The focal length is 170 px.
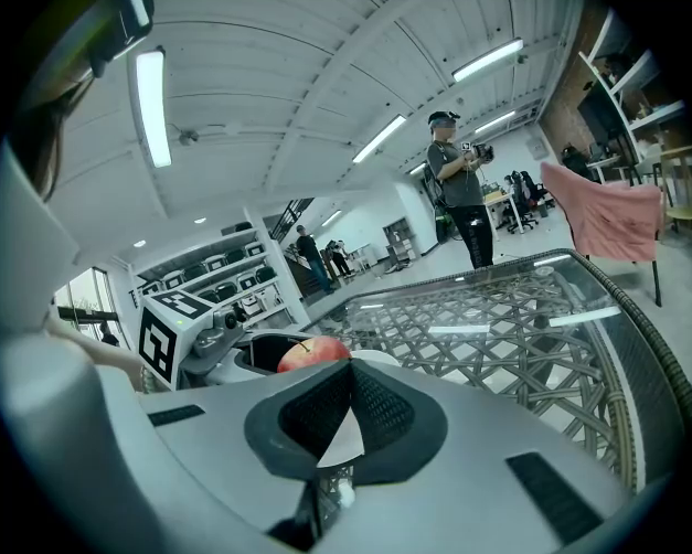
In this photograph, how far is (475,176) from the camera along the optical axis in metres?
1.044

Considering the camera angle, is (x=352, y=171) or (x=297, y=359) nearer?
(x=297, y=359)

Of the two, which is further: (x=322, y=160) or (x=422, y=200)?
(x=422, y=200)

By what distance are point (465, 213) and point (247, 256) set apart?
276.3 cm

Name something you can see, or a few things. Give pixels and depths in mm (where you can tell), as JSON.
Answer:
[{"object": "table", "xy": [524, 325]}, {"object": "pink cloth", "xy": [606, 209]}, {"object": "apple", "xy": [313, 350], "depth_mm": 142}]

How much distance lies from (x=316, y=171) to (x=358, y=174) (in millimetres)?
1279

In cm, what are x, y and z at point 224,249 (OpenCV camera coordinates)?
(-202.2, -44.8, 241.9)

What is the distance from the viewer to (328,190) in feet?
13.438

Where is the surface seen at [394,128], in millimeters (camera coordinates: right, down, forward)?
(789, -2476, 2160)

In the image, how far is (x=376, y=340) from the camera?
0.942 feet

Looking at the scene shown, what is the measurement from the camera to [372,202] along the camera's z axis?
4.619 metres

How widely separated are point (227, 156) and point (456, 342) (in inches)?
124.13

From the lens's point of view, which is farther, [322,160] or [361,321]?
[322,160]

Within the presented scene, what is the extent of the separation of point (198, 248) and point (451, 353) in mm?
2863

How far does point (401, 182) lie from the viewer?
4.543 metres

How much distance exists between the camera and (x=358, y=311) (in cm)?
46.6

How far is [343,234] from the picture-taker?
5.201 meters

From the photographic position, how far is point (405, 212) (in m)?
4.296
